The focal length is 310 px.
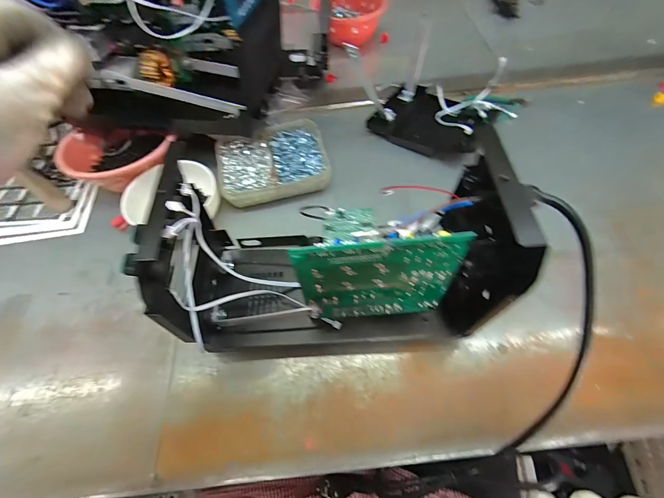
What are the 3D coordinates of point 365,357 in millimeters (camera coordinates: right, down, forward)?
(42, 136, 387)

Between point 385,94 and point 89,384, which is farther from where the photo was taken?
point 385,94

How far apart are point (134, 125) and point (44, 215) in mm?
213

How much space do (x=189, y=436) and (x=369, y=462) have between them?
0.207 metres

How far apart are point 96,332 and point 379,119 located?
57.8 cm

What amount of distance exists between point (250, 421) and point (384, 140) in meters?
0.501

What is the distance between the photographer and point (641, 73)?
24.02 inches

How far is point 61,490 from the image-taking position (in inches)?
12.82

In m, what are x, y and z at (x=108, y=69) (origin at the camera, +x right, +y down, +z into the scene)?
(-0.348, -0.279, 0.480)

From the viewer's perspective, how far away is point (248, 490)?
410mm

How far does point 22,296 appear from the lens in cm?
43.5

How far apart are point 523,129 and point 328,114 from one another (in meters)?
0.405

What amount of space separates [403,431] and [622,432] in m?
0.236

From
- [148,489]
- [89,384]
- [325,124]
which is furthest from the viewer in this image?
[325,124]

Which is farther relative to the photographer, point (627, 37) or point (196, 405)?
point (627, 37)

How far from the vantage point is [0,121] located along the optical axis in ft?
0.542

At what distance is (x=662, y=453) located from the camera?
782 millimetres

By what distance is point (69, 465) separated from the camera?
338mm

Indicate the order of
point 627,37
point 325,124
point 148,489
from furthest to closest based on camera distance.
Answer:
1. point 627,37
2. point 325,124
3. point 148,489

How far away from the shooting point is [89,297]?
443 millimetres

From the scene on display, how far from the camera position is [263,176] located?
1.688 feet

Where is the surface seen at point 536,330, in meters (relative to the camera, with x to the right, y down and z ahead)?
(0.256, 0.101, 0.386)
